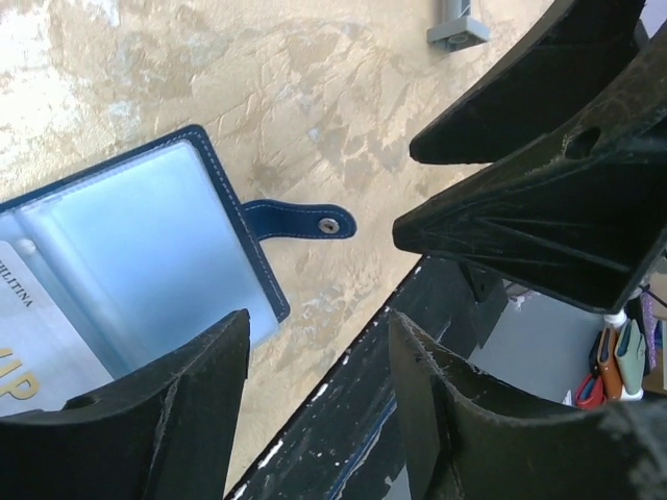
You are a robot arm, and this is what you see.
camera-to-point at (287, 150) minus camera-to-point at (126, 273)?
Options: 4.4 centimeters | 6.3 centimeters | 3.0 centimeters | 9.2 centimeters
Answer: 6.3 centimeters
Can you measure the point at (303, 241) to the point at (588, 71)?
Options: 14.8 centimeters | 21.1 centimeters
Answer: 14.8 centimeters
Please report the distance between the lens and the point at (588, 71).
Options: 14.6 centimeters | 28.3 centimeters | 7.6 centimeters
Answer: 14.6 centimeters
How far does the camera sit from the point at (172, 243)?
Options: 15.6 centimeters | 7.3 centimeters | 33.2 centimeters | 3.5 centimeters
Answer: 15.6 centimeters
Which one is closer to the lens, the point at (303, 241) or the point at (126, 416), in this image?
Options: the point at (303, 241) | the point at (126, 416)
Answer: the point at (126, 416)
